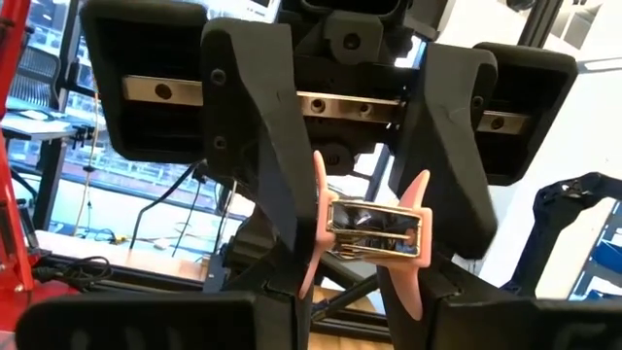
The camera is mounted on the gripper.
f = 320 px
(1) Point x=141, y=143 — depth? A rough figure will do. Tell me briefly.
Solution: Its depth is about 136 mm.
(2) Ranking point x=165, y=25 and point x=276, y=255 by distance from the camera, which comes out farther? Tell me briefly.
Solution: Looks like point x=165, y=25.
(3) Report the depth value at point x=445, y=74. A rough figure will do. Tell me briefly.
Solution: It's about 110 mm away.
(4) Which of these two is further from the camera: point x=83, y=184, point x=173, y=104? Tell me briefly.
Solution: It would be point x=83, y=184.
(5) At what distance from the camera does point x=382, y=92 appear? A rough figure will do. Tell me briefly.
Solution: Maybe 136 mm.
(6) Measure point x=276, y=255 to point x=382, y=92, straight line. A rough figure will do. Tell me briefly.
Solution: I'd say 91 mm.
